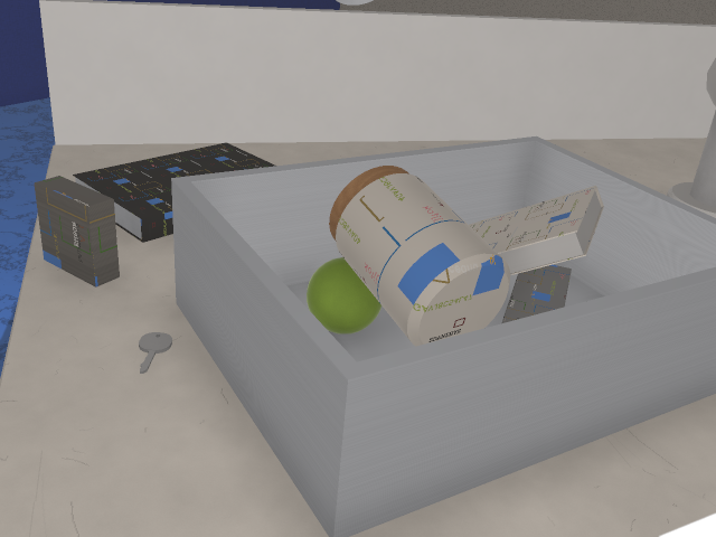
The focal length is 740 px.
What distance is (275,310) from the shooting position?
46.1 centimetres

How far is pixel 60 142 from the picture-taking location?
112.9cm

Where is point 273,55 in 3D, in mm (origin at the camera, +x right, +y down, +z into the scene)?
(-131, -330, 1154)

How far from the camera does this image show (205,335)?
60.5cm

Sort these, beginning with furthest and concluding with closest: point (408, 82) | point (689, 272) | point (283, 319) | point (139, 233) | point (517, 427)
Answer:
1. point (408, 82)
2. point (139, 233)
3. point (689, 272)
4. point (517, 427)
5. point (283, 319)

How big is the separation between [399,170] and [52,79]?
0.715 metres

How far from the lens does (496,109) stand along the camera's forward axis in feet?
4.271

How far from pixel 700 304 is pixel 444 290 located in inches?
7.55

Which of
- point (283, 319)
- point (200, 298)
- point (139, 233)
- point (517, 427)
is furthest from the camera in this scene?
point (139, 233)

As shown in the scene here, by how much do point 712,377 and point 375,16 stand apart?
2.593ft

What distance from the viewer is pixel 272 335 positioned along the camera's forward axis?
1.552 ft

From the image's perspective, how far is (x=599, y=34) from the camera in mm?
1287

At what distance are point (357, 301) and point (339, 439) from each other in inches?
8.11

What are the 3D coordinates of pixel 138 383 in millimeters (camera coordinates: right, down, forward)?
(-166, 87, 564)

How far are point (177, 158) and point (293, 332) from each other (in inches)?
21.10

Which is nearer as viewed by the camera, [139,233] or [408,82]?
[139,233]

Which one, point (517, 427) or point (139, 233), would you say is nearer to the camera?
point (517, 427)

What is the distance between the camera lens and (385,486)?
44.5 cm

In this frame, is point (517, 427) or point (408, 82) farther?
point (408, 82)

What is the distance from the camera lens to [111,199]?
66.2 centimetres

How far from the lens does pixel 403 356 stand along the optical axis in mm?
412

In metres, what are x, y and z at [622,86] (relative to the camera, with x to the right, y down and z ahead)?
(0.479, -0.329, 1.350)

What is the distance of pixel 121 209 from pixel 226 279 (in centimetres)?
30.4
